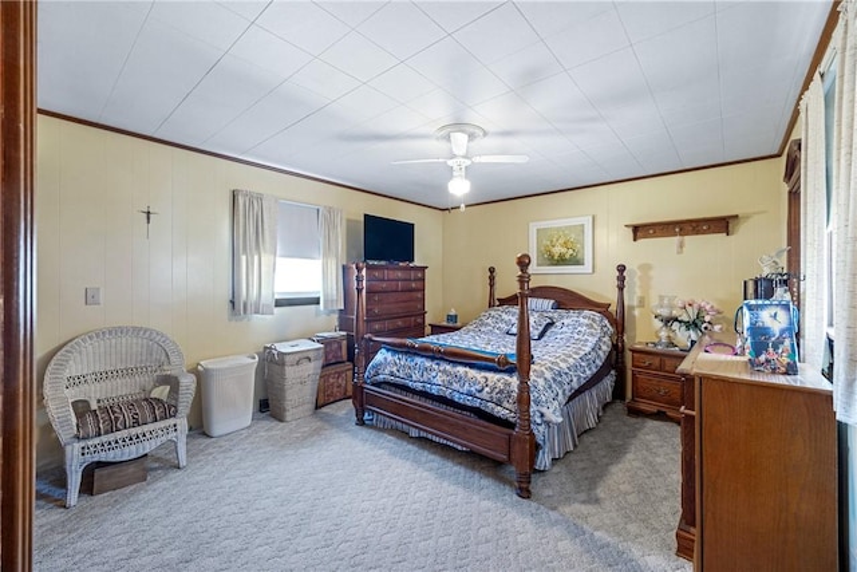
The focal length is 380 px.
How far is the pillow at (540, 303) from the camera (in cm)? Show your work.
Edges: (527, 304), (556, 305)
Real size: about 35.8 cm
Size in the image = sqrt((556 - 527)^2 + (305 - 304)^2) = 29 px
Depth = focal length * real size / size in the image = 380 * 35.8 / 29 = 469.1 cm
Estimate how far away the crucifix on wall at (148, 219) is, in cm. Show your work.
Edges: (140, 209), (148, 238)
Real size: about 25.5 cm
Size in the image = sqrt((148 - 140)^2 + (238 - 209)^2) = 30 px
Depth = focal length * real size / size in the image = 380 * 25.5 / 30 = 323.0 cm
